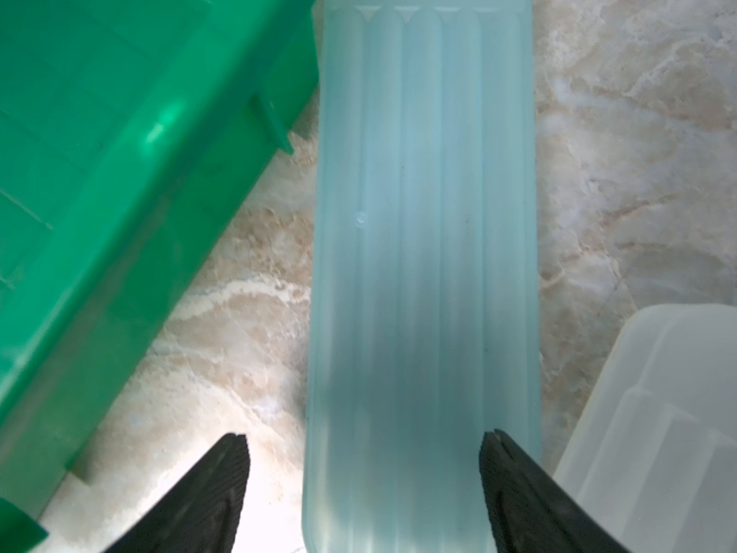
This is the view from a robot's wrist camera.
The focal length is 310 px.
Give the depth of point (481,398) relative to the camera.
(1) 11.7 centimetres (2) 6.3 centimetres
1

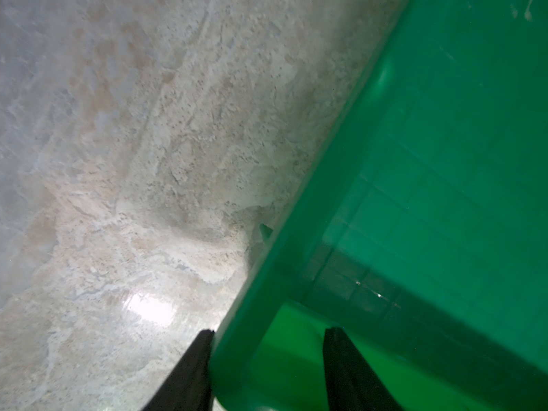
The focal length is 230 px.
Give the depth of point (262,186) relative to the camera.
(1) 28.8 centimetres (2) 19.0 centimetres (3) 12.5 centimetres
3

